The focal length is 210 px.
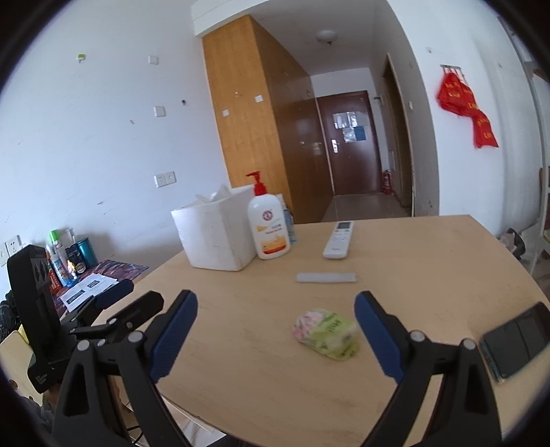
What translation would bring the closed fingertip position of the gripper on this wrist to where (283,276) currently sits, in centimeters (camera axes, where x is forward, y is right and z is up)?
(27.4, 1.3, -4.6)

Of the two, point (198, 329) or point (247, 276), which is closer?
point (198, 329)

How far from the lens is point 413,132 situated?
1591mm

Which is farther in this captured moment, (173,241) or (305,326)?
(173,241)

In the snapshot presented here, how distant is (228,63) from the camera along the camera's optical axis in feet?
4.836

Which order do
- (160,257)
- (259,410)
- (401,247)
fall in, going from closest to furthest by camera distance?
(259,410), (401,247), (160,257)

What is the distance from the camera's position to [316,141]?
300.5 centimetres

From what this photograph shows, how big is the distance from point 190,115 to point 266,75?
763mm

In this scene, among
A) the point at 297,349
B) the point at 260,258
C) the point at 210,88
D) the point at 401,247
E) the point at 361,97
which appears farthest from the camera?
the point at 361,97

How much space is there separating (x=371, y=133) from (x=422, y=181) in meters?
2.268

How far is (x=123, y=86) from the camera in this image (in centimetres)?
85.1

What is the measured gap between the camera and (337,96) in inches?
129.55

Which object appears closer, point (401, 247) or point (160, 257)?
point (401, 247)

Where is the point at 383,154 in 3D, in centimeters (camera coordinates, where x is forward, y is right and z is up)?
(344.3, 205.1, 152.3)

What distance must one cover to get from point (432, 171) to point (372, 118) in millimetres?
2596

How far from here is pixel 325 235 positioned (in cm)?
54.3

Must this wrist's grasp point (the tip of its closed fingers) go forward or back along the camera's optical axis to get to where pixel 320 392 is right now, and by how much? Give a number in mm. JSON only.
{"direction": "forward", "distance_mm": 40}

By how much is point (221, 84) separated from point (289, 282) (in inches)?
79.29

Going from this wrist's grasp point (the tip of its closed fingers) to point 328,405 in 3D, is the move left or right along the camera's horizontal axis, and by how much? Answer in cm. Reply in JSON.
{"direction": "right", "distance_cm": 5.1}

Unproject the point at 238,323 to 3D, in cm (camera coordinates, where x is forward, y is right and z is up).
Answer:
(30.3, -5.8, -13.7)

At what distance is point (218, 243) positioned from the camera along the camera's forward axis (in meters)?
0.447

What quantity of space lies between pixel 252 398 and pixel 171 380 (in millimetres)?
118

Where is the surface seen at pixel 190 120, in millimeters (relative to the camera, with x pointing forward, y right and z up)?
(1476, -712, 950)

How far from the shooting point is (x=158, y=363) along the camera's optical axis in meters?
0.061

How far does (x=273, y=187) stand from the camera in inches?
73.60

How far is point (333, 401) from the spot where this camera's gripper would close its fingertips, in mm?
144

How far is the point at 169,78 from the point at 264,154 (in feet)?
3.630
